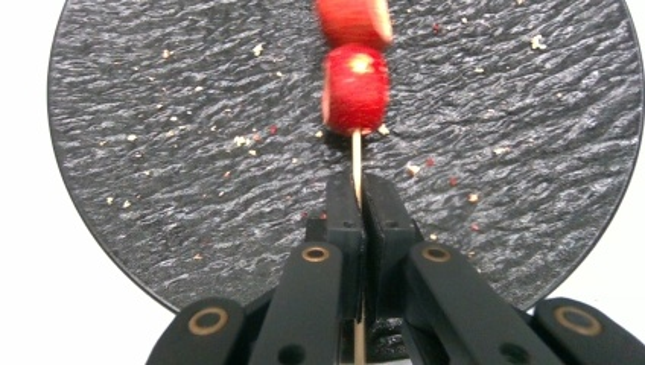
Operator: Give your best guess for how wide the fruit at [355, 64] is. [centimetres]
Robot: Roughly 2.2 centimeters
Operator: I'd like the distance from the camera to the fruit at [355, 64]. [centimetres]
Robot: Roughly 11.2 centimeters
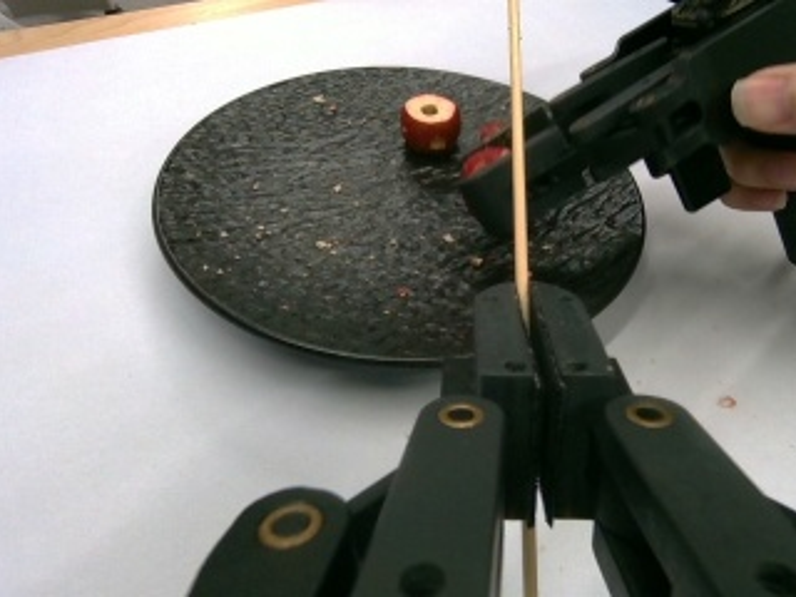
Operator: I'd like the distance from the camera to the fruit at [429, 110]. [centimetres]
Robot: Roughly 27.1 centimeters
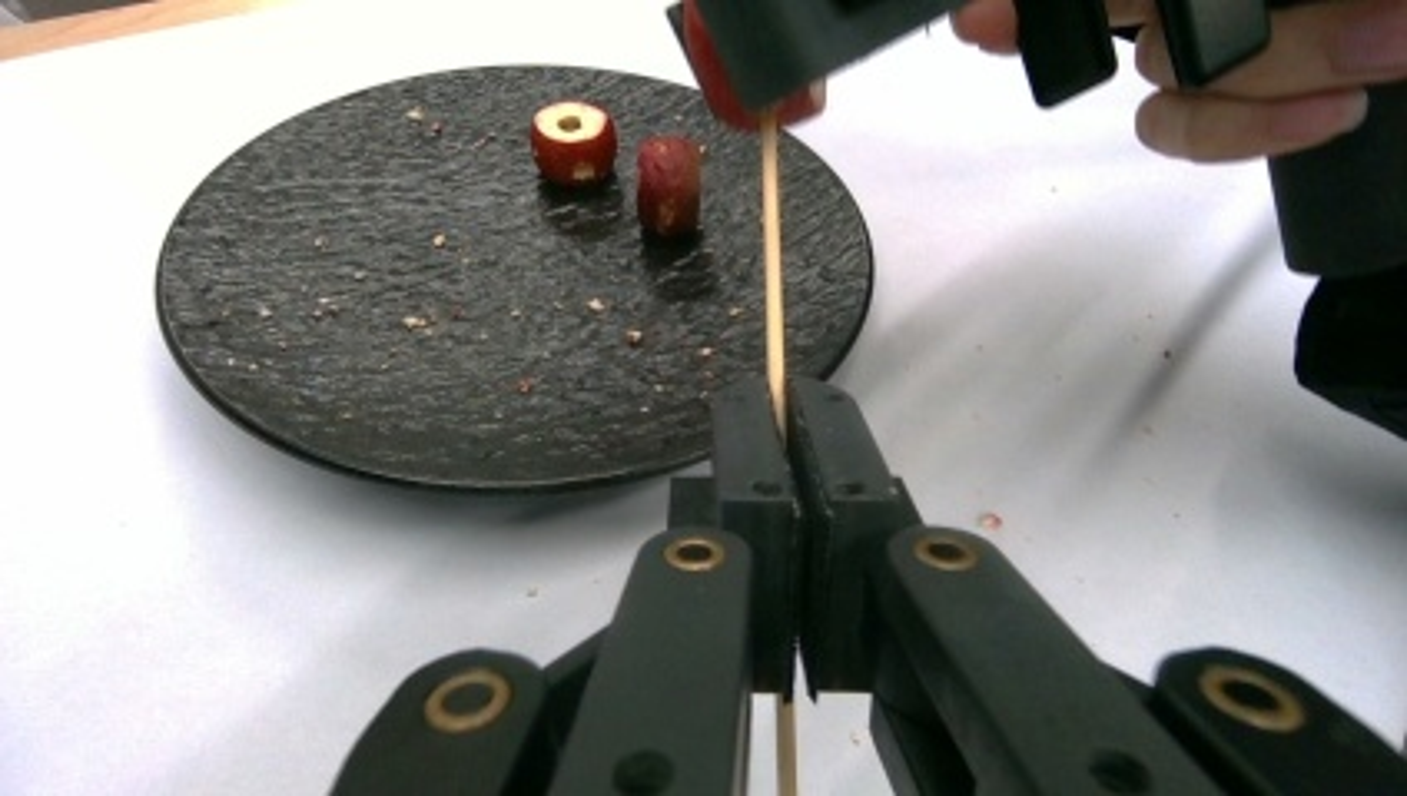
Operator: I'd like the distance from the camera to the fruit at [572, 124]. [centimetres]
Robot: Roughly 25.5 centimeters
